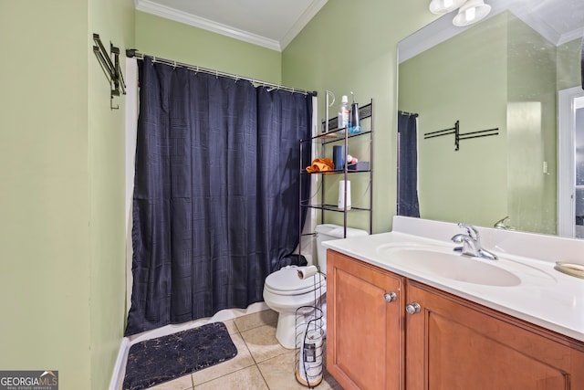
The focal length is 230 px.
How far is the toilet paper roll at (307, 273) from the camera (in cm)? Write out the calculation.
Endpoints: (297, 275), (316, 267)
Actual size ≈ 11.9 cm
Size in the image = sqrt((316 - 297)^2 + (275 - 267)^2) = 21 px
Distance = focal length * actual size / size in the image = 230 * 11.9 / 21 = 130.3 cm
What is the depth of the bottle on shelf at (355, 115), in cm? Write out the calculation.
Endpoints: (352, 91), (352, 133)
Actual size ≈ 29.0 cm
Size in the image = 133 - 91 = 42 px
Distance = focal length * actual size / size in the image = 230 * 29.0 / 42 = 158.8 cm
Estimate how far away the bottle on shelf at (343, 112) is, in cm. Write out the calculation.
Endpoints: (344, 95), (343, 128)
Actual size ≈ 23.6 cm
Size in the image = sqrt((344 - 343)^2 + (128 - 95)^2) = 33 px
Distance = focal length * actual size / size in the image = 230 * 23.6 / 33 = 164.5 cm
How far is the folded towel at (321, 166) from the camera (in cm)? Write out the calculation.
Endpoints: (306, 168), (333, 166)
Actual size ≈ 20.9 cm
Size in the image = sqrt((333 - 306)^2 + (168 - 166)^2) = 27 px
Distance = focal length * actual size / size in the image = 230 * 20.9 / 27 = 178.0 cm
